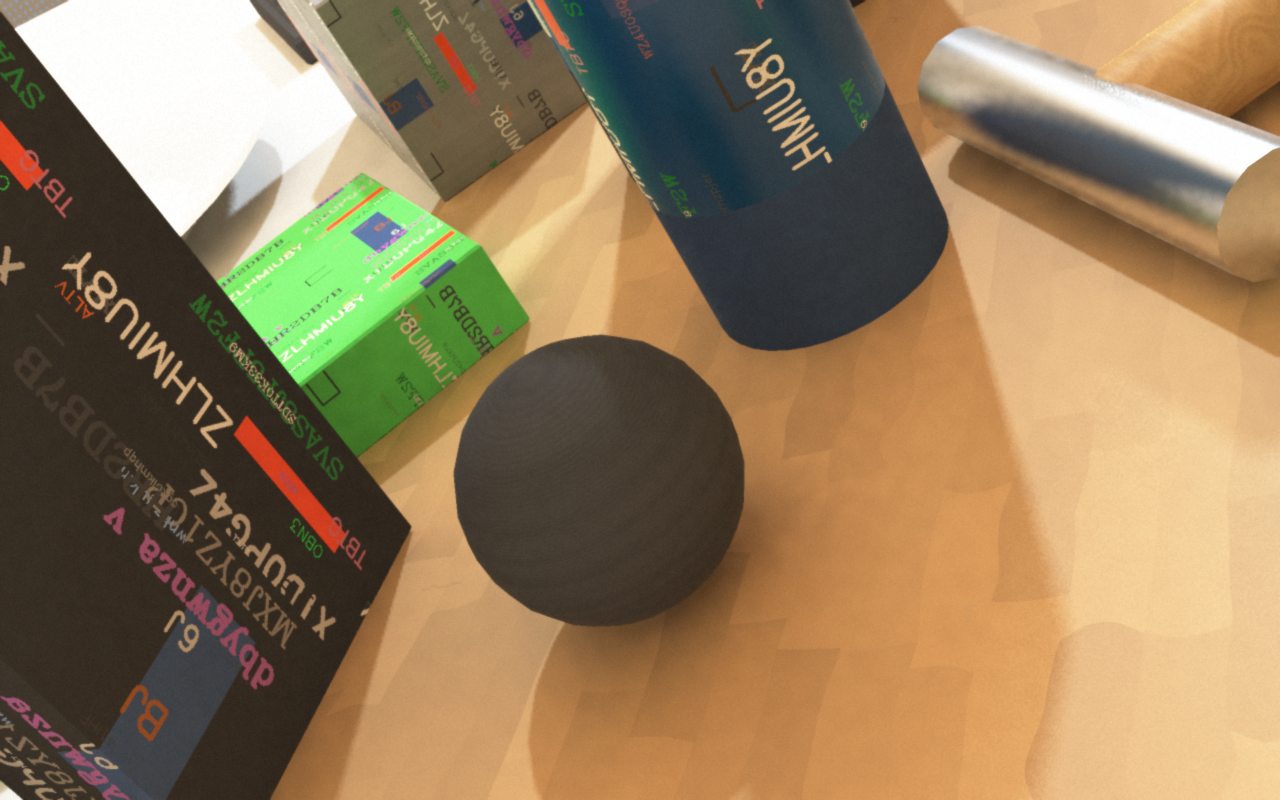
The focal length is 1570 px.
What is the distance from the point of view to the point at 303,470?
352 mm

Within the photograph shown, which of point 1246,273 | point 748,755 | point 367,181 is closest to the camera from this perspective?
point 748,755

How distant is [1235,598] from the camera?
25.0 centimetres

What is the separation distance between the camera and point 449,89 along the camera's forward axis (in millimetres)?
504

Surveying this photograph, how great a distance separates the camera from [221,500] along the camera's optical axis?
0.330 metres

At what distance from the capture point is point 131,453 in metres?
0.312

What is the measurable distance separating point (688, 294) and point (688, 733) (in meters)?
0.145

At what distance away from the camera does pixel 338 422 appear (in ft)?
1.354

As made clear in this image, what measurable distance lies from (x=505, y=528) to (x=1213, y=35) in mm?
182

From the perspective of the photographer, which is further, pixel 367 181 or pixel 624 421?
pixel 367 181

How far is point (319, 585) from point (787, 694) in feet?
0.395

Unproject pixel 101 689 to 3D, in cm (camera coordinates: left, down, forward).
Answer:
(10.2, 5.5, 29.7)

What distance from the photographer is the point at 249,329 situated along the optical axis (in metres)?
0.344

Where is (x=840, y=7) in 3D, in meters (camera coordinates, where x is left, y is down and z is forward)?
(-0.042, -0.083, 0.330)

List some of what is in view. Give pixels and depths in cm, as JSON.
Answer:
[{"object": "ball", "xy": [599, 480], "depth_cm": 27.8}]

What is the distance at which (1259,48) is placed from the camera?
13.03 inches

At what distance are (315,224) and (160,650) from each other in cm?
20.1
